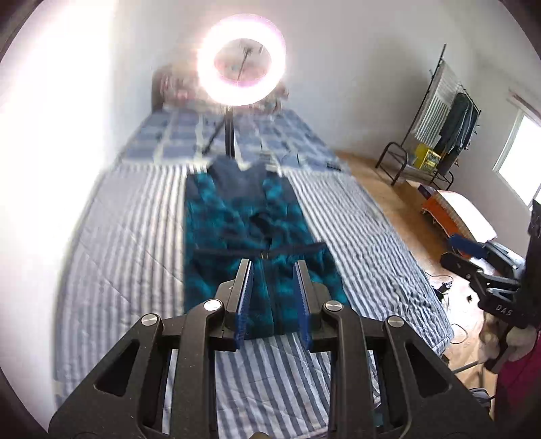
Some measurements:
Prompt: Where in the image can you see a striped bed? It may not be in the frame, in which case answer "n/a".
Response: (x=135, y=237)

